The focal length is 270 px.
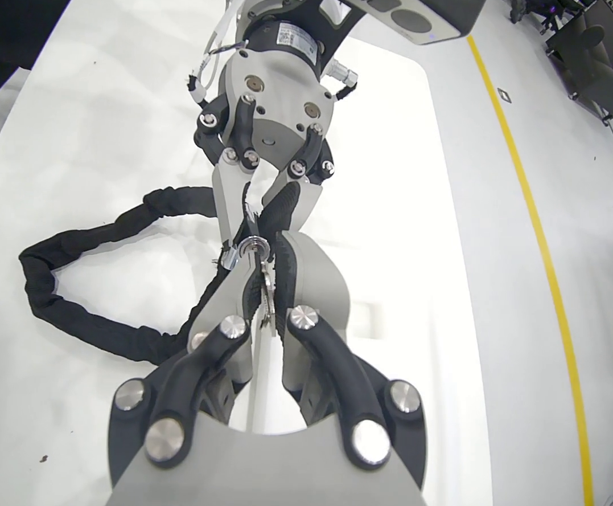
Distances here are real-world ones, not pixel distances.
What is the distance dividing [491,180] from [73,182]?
193.6 centimetres

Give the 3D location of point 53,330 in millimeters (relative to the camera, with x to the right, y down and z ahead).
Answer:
(-230, 71, 215)

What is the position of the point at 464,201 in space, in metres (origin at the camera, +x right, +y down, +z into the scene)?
(0.818, -0.265, 1.475)

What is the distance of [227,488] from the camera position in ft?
0.163

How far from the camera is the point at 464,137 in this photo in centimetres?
167.6

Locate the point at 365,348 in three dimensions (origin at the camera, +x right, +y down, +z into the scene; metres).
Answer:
(0.058, 0.100, 0.285)

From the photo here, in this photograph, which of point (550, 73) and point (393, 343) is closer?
point (393, 343)

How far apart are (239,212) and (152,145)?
23.7cm

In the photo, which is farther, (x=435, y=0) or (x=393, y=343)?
(x=393, y=343)

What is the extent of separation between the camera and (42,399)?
7.86 inches

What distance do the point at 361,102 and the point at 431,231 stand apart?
9.22 inches

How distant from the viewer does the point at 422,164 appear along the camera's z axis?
17.69 inches

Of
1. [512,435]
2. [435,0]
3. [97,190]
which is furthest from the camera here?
[512,435]

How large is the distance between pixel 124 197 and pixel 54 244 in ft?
0.262

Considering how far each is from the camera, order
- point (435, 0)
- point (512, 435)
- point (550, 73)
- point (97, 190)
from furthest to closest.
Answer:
point (550, 73), point (512, 435), point (97, 190), point (435, 0)

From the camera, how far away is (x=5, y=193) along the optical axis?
0.228 metres

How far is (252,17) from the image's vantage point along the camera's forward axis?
0.177 m

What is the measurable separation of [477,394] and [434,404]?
10.7cm

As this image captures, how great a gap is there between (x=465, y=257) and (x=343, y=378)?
58.18 inches

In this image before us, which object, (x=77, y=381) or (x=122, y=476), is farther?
(x=77, y=381)

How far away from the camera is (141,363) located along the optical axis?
0.773ft

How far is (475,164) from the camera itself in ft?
5.338

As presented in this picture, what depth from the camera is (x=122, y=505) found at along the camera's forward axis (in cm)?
4.5
